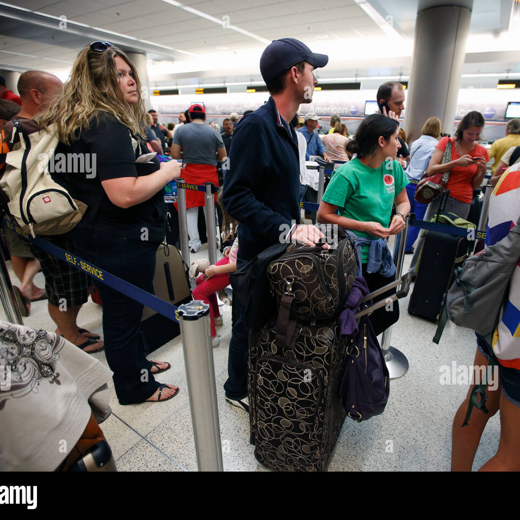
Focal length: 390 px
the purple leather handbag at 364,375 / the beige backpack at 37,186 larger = The beige backpack
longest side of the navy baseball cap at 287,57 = 0.8 feet
